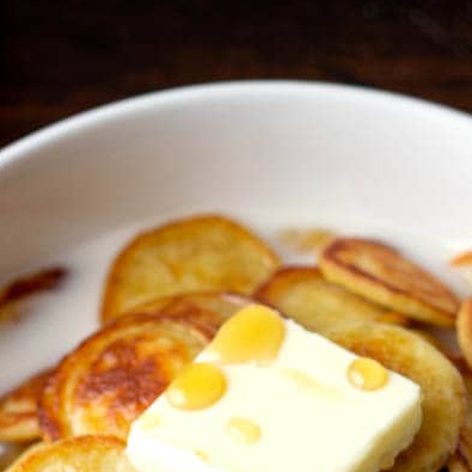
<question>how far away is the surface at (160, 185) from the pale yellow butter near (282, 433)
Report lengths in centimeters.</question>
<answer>8.5</answer>
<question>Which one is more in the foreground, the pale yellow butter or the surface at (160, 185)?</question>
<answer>pale yellow butter</answer>
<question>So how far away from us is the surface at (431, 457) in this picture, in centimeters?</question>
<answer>37.9</answer>
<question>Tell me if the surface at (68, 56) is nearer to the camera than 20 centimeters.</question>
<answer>no</answer>
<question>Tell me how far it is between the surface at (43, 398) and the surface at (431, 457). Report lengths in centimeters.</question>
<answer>6.4</answer>
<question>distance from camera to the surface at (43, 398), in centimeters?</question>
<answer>39.7</answer>
